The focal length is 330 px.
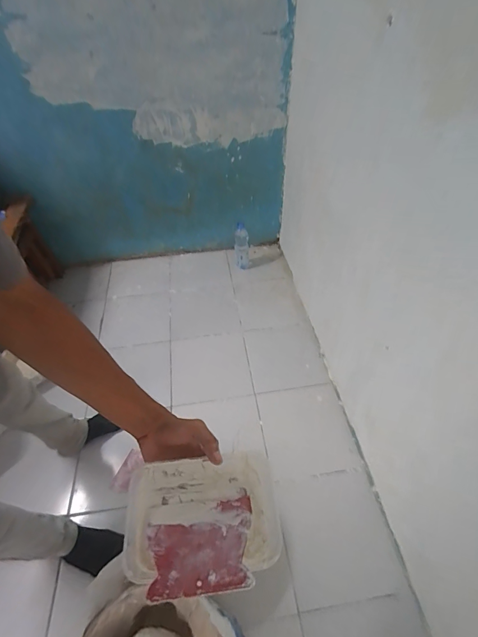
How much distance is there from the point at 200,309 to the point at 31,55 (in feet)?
3.677

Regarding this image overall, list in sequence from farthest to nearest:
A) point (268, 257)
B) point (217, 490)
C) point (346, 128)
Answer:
point (268, 257) → point (346, 128) → point (217, 490)

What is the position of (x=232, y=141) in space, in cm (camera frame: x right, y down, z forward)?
(-2.9, -80.8, 150.7)

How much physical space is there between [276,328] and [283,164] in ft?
2.684

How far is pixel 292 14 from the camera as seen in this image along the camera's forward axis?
1.240m

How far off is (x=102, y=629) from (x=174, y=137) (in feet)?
4.979

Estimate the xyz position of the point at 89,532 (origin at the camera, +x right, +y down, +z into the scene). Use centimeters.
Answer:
(-42.4, 60.9, 94.0)

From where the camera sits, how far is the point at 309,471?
3.508ft

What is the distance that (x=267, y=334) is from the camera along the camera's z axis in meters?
1.528

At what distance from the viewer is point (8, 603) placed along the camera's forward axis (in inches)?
35.26

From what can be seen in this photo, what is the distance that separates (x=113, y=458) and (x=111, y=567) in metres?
0.589

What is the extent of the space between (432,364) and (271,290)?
0.951 metres

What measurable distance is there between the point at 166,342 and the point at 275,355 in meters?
0.493

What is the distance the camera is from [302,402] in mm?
1226

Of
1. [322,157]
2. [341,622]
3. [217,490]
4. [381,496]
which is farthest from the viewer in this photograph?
[322,157]

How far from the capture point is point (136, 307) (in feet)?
5.359

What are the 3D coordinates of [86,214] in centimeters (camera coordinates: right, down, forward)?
(-80.7, -55.1, 175.6)

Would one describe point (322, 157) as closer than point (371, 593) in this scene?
No

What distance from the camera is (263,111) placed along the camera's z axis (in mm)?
1502

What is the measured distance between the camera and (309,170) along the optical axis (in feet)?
4.983

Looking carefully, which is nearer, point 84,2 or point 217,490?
point 217,490

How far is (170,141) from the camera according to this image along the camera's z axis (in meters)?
1.390

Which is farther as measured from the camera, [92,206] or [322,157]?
[92,206]
